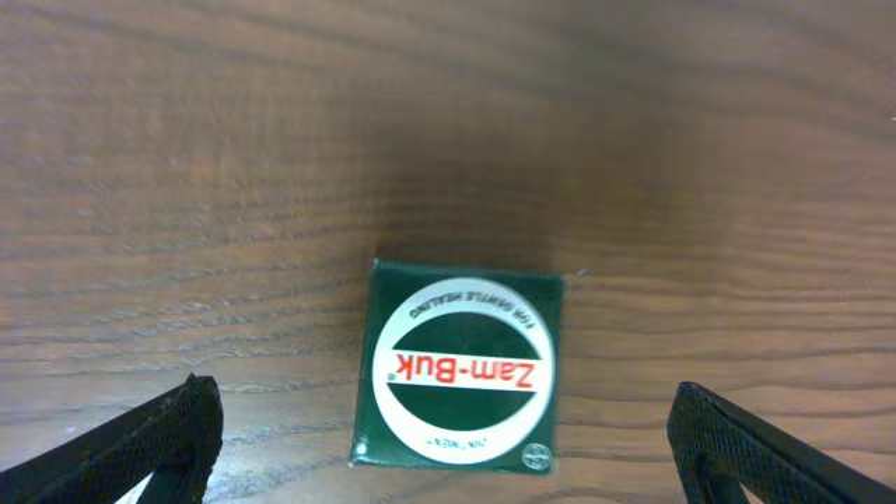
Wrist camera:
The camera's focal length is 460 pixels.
If the jaws kept going straight ahead, would they pass within 4 centimetres of the dark green Zam-Buk box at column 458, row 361? Reply YES or NO.
=> YES
What distance is the dark green Zam-Buk box from the camera at? Give it in cm. Round it.
=> 14 centimetres
